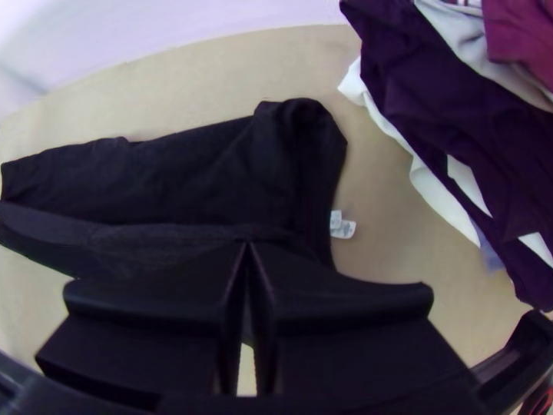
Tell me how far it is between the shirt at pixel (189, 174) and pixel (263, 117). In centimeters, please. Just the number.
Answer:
9.5
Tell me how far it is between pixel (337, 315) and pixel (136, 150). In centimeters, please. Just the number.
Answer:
29.9
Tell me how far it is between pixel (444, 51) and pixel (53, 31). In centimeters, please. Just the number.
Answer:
59.5
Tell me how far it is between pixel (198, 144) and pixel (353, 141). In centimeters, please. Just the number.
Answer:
15.7
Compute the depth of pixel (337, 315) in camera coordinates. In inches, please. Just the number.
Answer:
1.6
